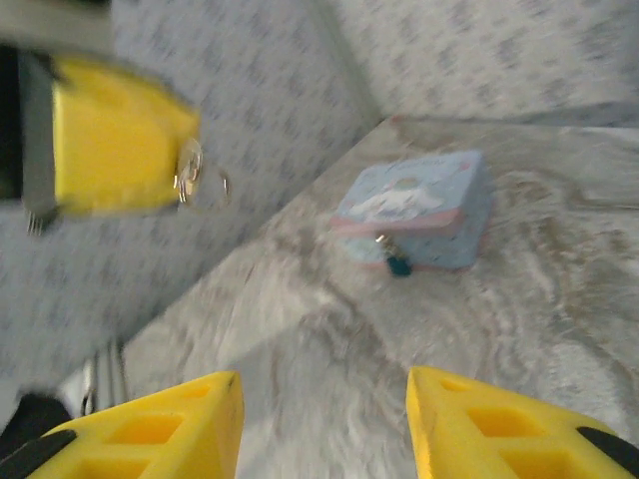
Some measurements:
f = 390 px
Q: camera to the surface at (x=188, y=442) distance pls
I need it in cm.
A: approximately 6.2 cm
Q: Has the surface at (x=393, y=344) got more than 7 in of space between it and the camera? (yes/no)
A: yes
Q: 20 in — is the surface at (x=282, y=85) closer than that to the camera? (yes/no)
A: no
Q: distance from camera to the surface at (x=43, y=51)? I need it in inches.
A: approximately 5.5 in
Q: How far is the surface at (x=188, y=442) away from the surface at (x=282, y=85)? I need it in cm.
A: approximately 81.3 cm
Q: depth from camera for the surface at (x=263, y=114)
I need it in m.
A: approximately 0.791 m
